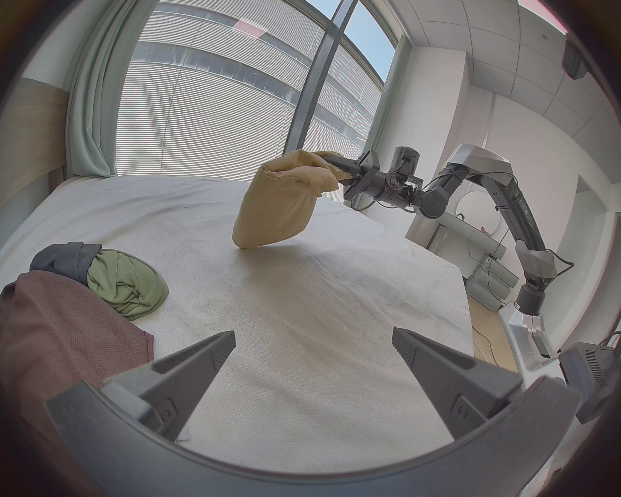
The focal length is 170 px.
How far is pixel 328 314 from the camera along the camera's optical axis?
28.2cm

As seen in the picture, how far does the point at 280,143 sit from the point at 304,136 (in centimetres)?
21.5

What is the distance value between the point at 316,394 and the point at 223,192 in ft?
2.700

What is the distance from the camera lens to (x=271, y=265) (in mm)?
351

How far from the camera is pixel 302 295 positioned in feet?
0.995

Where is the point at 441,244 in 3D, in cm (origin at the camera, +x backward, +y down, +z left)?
(-207.7, -6.1, -193.4)

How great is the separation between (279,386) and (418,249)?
0.971m

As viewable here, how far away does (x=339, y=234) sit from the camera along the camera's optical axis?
66.4 centimetres

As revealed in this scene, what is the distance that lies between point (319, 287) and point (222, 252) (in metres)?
0.218

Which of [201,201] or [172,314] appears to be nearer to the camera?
[172,314]

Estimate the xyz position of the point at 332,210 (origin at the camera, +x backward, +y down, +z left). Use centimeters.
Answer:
(-103.9, -24.5, -13.7)

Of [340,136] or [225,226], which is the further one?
[340,136]

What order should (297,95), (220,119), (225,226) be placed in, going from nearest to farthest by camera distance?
(225,226), (220,119), (297,95)

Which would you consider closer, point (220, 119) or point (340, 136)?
point (220, 119)

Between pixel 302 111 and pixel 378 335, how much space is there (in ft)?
5.299

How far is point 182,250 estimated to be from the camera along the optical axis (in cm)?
28.8

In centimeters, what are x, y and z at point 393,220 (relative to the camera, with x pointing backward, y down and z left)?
(-190.5, -35.1, -101.6)

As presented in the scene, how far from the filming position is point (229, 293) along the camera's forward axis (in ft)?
0.817

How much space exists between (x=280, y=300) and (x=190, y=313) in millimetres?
142

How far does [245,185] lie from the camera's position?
0.970 m

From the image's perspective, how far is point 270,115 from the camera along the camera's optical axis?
1099 mm

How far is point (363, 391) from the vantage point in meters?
0.173

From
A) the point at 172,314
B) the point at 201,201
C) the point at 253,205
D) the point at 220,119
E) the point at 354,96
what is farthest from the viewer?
the point at 354,96
